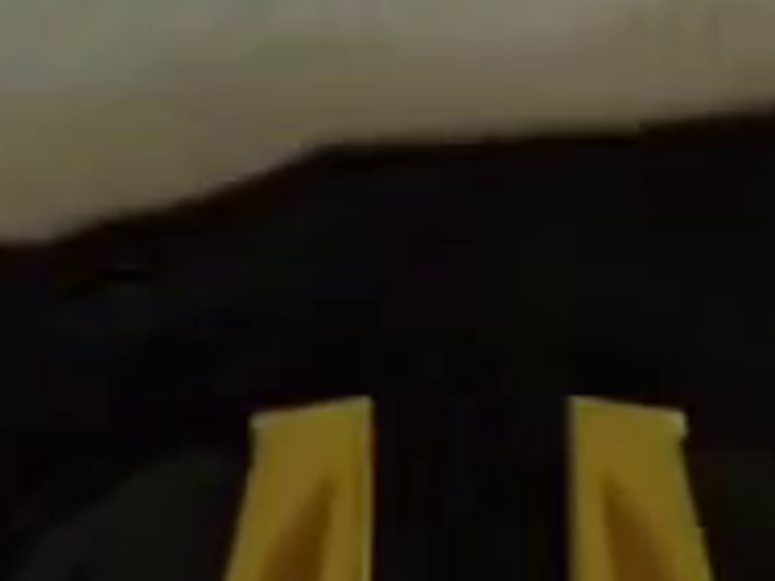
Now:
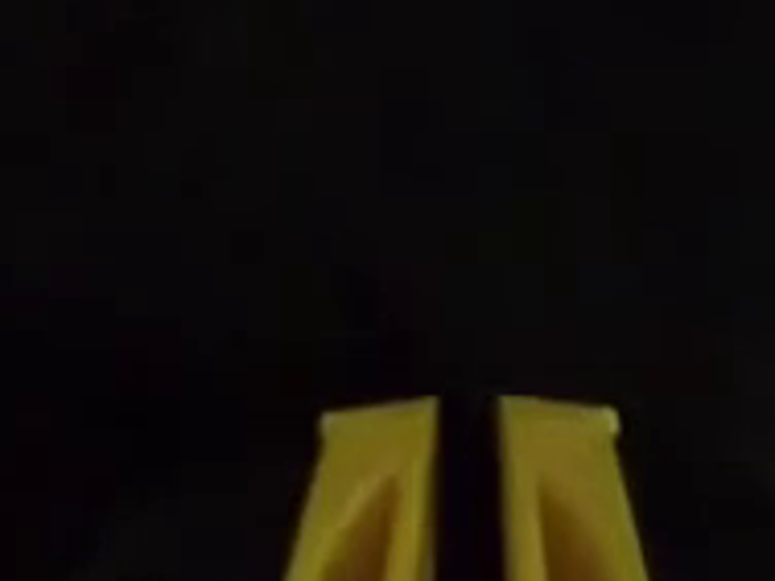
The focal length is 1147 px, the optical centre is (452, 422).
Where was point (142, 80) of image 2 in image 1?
out of view
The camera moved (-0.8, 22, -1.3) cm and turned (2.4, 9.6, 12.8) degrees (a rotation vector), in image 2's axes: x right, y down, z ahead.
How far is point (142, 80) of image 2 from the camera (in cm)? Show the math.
Match in image 1: out of view, so can't triangulate
Depth ~ 20.5 cm
